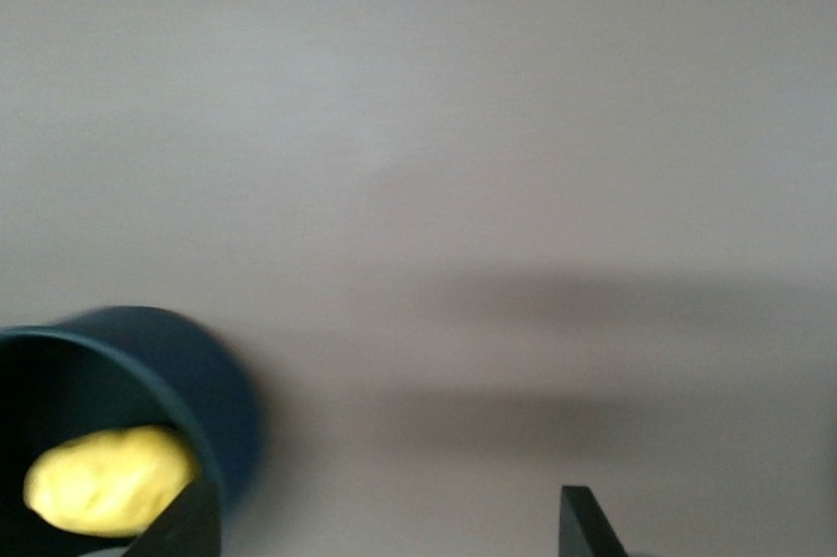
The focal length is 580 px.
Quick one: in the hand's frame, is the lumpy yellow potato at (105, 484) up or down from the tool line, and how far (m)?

down 0.065 meters

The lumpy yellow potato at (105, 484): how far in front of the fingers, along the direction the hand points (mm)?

around 146 millimeters

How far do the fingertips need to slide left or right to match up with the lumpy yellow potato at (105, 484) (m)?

left 0.168 meters

